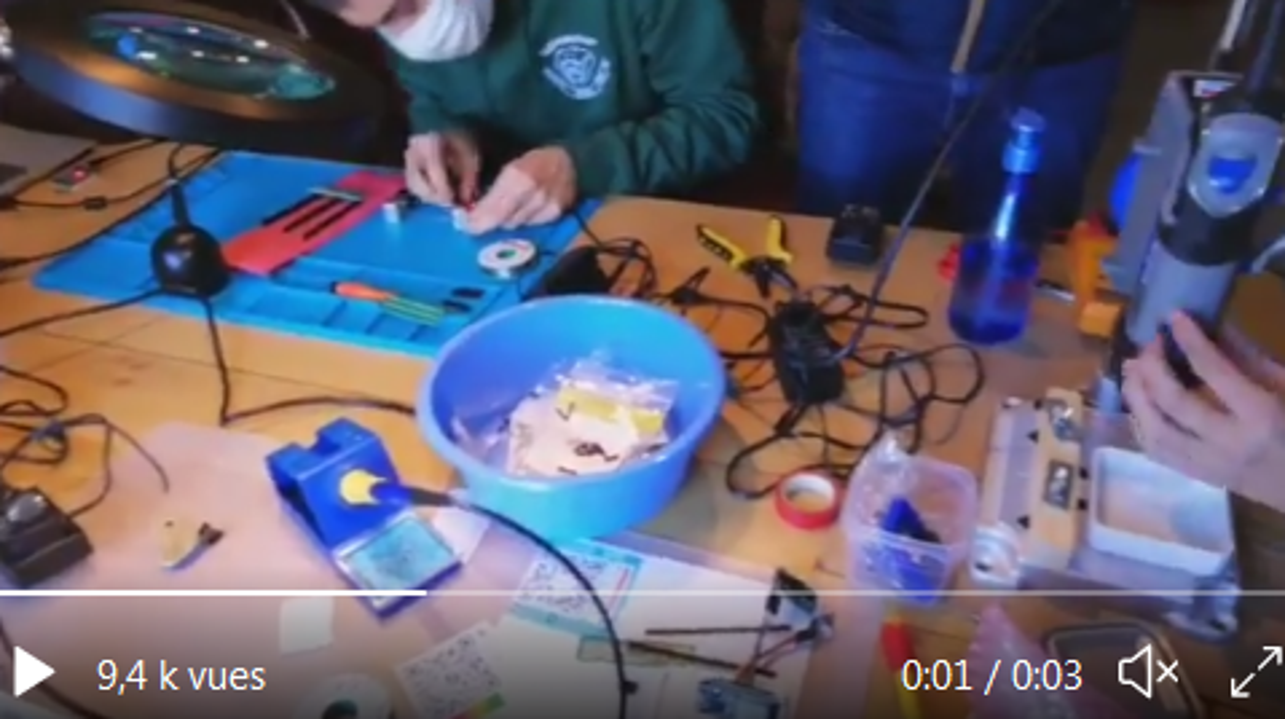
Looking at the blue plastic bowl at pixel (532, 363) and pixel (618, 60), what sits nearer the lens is the blue plastic bowl at pixel (532, 363).
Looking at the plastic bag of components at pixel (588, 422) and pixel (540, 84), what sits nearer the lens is the plastic bag of components at pixel (588, 422).
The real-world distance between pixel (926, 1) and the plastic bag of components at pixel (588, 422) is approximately 0.66 meters.
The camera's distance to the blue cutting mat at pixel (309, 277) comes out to 1.81 meters.
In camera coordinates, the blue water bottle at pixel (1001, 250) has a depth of 1.71 meters.
